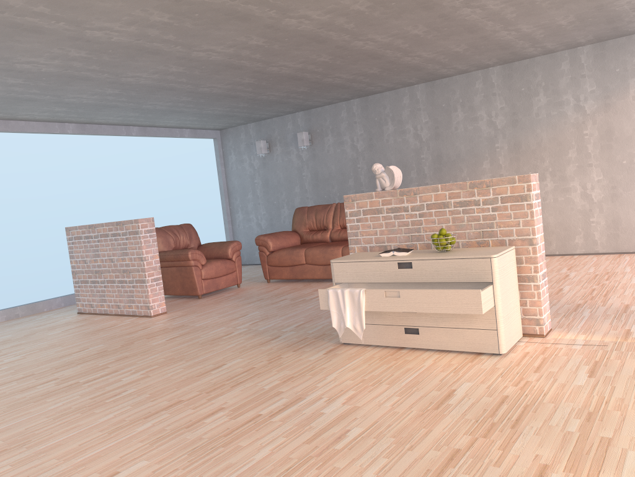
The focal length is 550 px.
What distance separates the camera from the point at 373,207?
13.6ft

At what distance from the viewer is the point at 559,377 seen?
2.84m

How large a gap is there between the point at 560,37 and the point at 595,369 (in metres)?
4.30

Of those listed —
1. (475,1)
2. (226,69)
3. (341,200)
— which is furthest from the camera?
(341,200)

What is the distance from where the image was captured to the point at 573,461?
2013 mm

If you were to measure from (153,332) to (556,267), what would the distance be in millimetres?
4319

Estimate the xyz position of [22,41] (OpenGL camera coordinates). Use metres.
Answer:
(-2.20, 1.47, -4.11)

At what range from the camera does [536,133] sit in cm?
687

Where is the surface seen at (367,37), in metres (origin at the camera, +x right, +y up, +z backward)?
(0.46, 1.85, -5.06)

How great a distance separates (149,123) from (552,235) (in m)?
5.93

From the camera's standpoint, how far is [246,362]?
12.4 ft

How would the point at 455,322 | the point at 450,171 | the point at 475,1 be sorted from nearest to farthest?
the point at 455,322 → the point at 475,1 → the point at 450,171

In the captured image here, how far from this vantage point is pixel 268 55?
529cm

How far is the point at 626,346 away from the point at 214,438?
2377mm

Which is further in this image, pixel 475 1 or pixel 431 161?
pixel 431 161

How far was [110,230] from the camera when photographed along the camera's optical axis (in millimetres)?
6092

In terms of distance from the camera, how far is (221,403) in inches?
119

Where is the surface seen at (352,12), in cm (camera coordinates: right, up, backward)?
(28, 177, -432)

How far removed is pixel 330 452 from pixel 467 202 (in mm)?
2069

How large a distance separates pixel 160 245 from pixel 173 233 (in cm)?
28

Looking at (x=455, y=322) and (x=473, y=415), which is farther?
(x=455, y=322)

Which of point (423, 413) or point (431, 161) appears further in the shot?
point (431, 161)

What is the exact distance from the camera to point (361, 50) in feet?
18.1
